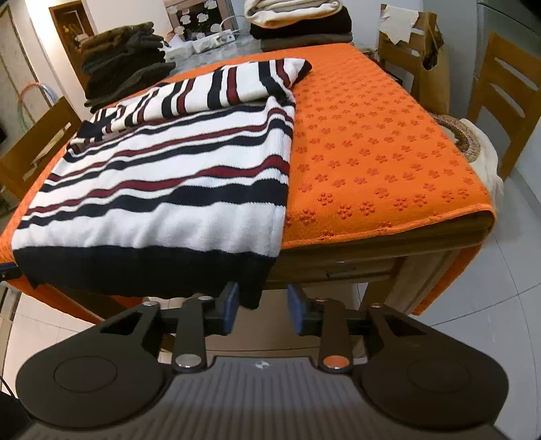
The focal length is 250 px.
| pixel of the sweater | [168, 189] |
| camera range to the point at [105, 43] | 47.5 cm |
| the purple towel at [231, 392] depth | Purple towel not found |
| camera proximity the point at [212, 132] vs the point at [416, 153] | The point at [416, 153] |
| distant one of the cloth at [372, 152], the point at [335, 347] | The cloth at [372, 152] |
